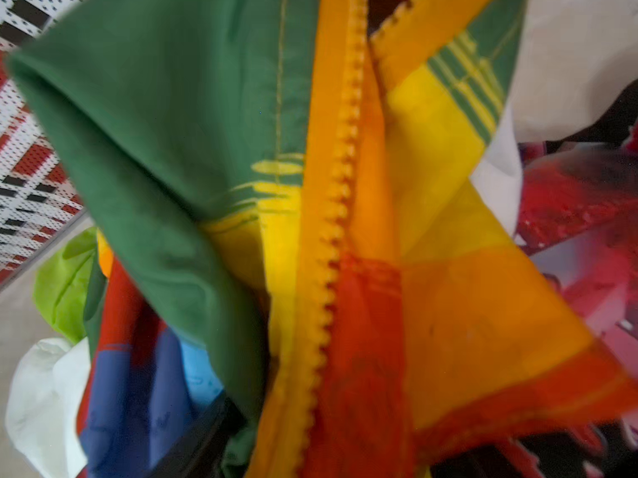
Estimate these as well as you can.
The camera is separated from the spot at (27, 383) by 27.9 cm.
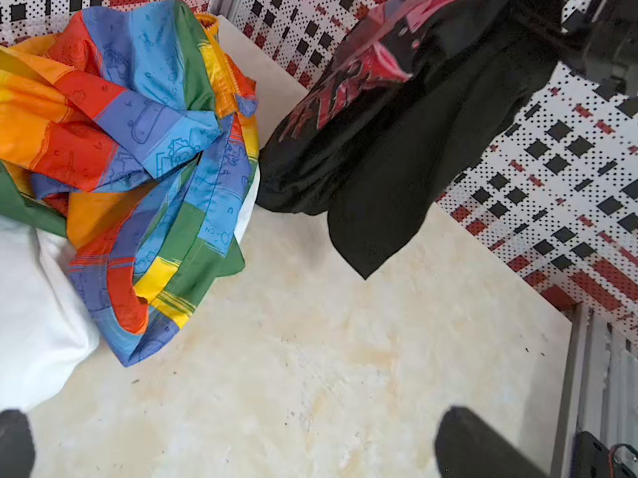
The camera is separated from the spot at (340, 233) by 42.9 cm.
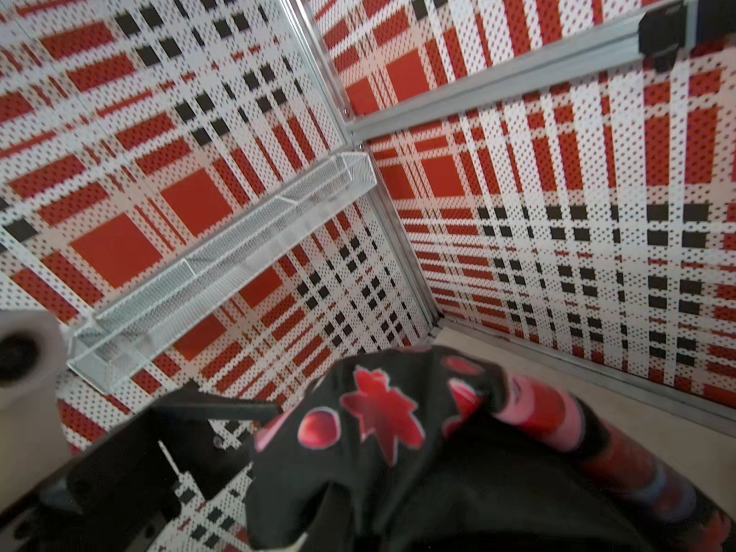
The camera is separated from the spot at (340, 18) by 45.3 cm.
